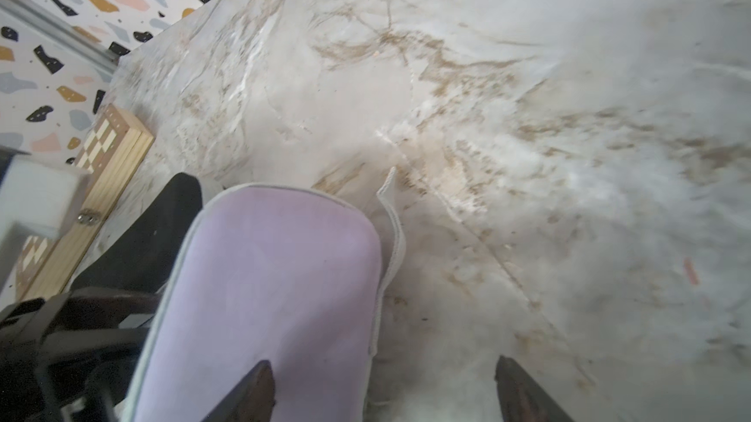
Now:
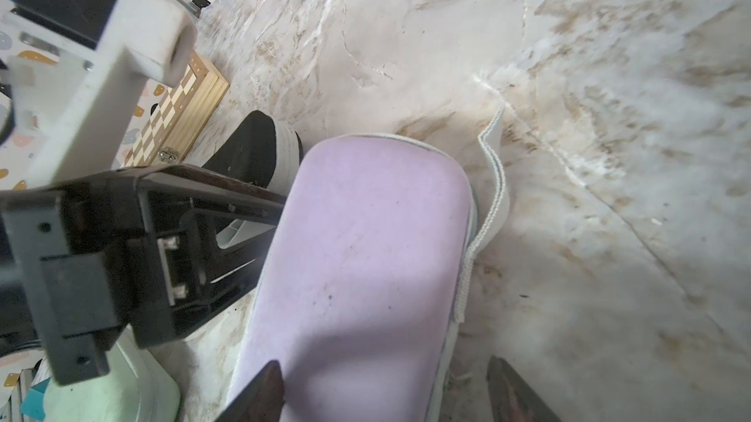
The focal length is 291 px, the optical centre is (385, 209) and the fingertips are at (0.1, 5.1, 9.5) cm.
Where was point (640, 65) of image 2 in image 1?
[491, 124]
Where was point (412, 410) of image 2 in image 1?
out of view
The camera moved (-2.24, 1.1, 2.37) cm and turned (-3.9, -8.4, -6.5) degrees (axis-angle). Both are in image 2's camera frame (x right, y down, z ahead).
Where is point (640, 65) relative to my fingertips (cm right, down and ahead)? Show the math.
Match in image 1: (491, 124)
Lens distortion: small
Without the rotation = (491, 124) rotated by (3.9, 8.4, 6.5) degrees = (557, 111)
Shift in x = 557 - 640 = -83 px
Pixels from centre = 557 - 385 = 172 px
Depth = (focal length * move right - pixels from centre * move ahead) / shift = (291 * (-2.24) - 172 * 2.37) / (-83) = (-651.84 - 407.64) / (-83) = -1059.48 / (-83) = 12.8 cm
Right of the camera ≈ 11.3 cm
Down from the camera ≈ -5.9 cm
From the fingertips = (right, down, depth) - fingertips = (11.3, -5.9, 12.8) - (0.1, 5.1, 9.5) = (11.2, -11.0, 3.3) cm
Would closing now pinch that exact spot? no
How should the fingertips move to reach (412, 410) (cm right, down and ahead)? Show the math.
Match in image 1: out of view, so can't triangulate
Estimated depth ≈ 9.1 cm
Right of the camera ≈ 0.8 cm
Down from the camera ≈ 5.9 cm
From the fingertips = (right, down, depth) - fingertips = (0.8, 5.9, 9.1) - (0.1, 5.1, 9.5) = (0.7, 0.8, -0.4) cm
Would closing now pinch that exact spot? yes
